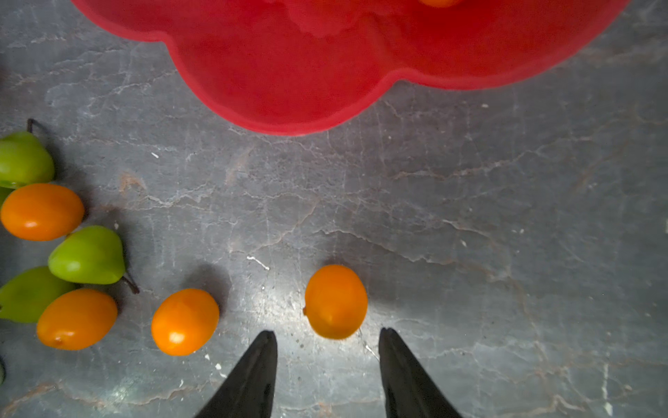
Could you estimate how far the red scalloped fruit bowl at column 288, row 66 is from the fingertips of the gripper?
Answer: around 4.5 inches
